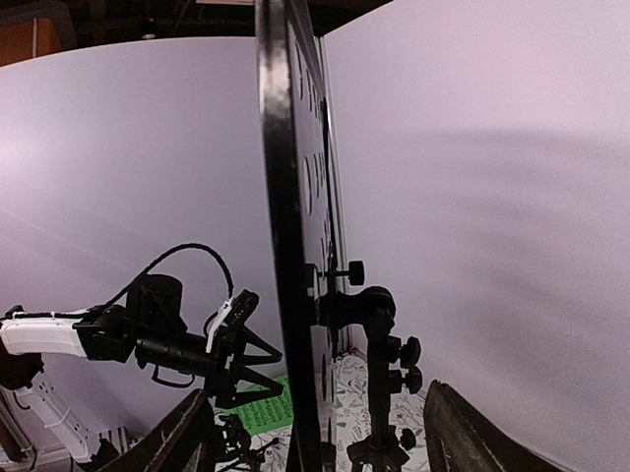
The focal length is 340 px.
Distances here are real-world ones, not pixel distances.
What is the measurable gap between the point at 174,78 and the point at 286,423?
0.856 meters

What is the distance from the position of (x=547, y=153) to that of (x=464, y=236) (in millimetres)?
237

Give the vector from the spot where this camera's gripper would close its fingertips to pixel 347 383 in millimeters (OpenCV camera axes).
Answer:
(86, 362, 769)

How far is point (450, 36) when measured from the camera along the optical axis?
1.679 feet

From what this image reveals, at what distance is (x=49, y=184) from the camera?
54.6cm

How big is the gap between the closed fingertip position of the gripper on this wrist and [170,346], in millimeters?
376

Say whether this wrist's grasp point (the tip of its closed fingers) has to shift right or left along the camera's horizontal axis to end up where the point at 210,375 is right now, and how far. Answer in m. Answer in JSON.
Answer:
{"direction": "left", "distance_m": 0.138}

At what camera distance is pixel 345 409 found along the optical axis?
0.764m

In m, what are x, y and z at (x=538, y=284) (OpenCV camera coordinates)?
(0.388, 0.088, 0.493)

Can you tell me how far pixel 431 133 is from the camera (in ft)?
2.041

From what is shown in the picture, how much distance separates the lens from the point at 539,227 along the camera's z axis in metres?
0.473

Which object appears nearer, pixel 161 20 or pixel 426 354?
pixel 426 354

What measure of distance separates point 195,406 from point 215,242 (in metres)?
0.739

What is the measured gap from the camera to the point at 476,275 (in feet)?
1.984

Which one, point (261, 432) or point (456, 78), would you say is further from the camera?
point (261, 432)

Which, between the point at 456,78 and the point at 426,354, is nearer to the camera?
the point at 456,78

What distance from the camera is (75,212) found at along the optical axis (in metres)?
0.589

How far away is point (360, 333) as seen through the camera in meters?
0.996

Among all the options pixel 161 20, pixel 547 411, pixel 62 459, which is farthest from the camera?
pixel 161 20

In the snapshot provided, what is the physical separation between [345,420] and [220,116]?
2.569ft

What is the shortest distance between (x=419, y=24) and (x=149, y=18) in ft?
10.371

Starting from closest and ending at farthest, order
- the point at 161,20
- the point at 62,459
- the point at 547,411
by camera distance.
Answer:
the point at 547,411 < the point at 62,459 < the point at 161,20

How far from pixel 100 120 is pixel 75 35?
2.781m

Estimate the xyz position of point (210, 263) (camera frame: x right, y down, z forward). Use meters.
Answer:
(-0.257, 0.070, 0.784)

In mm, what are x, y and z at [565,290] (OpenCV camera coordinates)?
(416, 94, 449)

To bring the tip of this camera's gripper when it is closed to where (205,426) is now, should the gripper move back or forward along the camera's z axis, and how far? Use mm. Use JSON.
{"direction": "back", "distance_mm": 23}

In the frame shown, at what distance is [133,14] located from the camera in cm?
240.4
